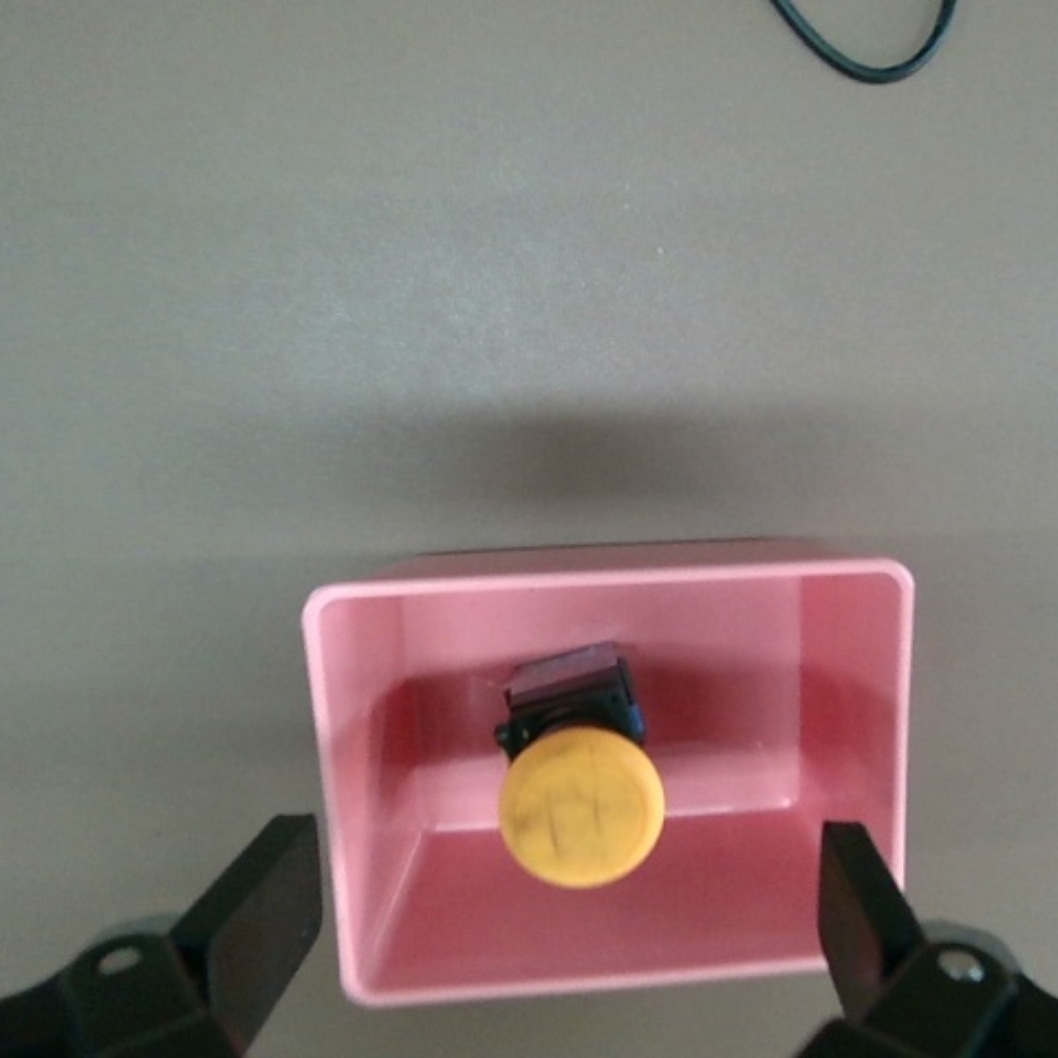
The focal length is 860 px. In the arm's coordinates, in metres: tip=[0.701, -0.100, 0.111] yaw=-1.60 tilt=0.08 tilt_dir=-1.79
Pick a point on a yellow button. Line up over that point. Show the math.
Yellow button: at (580, 794)
Spot straight below the gripper: (574, 776)
Offset right in the image ~ 0.002 m
Offset up in the image ~ -0.004 m
Image right, in the arm's axes = (cos(yaw), sin(yaw)) = (cos(-1.60), sin(-1.60)) = (-0.029, -1.000)
Image up, in the arm's axes = (-sin(yaw), cos(yaw)) = (1.000, -0.029)
Move = offset right * image right + offset up * image up = 0.002 * (-0.029, -1.000) + (-0.004) * (1.000, -0.029) = (-0.004, -0.002) m
New position = tip + move = (0.701, -0.100) + (-0.004, -0.002) = (0.697, -0.102) m
Length of the move = sqrt((-0.004)**2 + (-0.002)**2) = 0.004 m
Already lined up (within 0.02 m)? 0.004 < 0.02, so yes
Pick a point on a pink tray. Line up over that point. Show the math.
Pink tray: at (768, 649)
Spot straight below the gripper: (574, 776)
Offset right in the image ~ 0.066 m
Offset up in the image ~ 0.005 m
Image right, in the arm's axes = (cos(yaw), sin(yaw)) = (cos(-1.60), sin(-1.60)) = (-0.029, -1.000)
Image up, in the arm's axes = (-sin(yaw), cos(yaw)) = (1.000, -0.029)
Move = offset right * image right + offset up * image up = 0.066 * (-0.029, -1.000) + 0.005 * (1.000, -0.029) = (0.003, -0.066) m
New position = tip + move = (0.701, -0.100) + (0.003, -0.066) = (0.704, -0.166) m
Length of the move = sqrt(0.003**2 + (-0.066)**2) = 0.066 m
Already lined up (within 0.02 m)? 0.066 >= 0.02, so no
